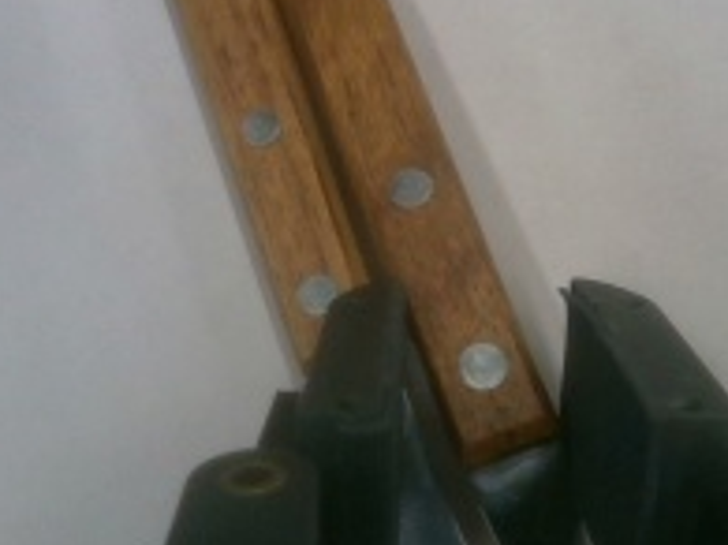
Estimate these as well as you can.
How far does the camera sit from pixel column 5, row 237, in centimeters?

13

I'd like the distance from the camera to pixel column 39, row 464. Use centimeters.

12

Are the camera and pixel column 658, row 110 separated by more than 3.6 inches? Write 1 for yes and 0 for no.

1

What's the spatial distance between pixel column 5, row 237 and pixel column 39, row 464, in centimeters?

4

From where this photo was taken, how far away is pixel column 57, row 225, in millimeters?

132

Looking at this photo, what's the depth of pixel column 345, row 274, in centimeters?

10

